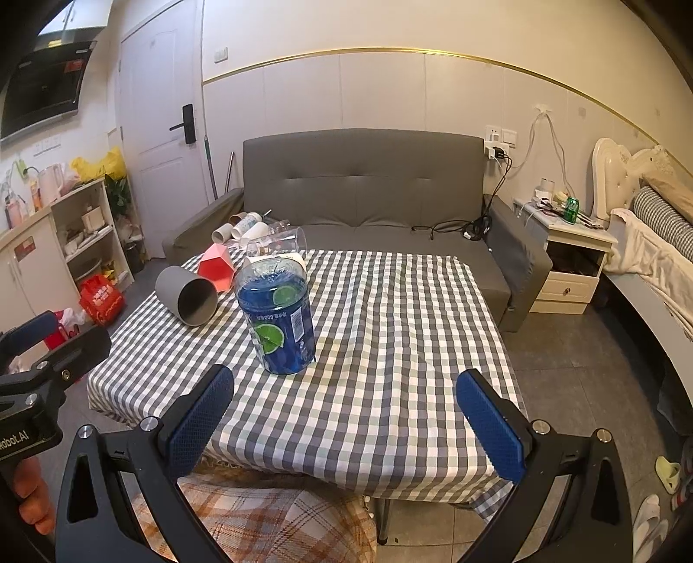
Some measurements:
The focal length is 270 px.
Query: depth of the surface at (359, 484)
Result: It's 0.191 meters away.
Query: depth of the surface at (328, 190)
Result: It's 1.177 meters away.
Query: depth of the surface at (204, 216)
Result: It's 1.042 meters away.
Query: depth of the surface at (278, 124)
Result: It's 1.152 meters away.
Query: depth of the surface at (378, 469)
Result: It's 0.187 meters away.
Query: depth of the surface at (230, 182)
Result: It's 1.364 meters away.
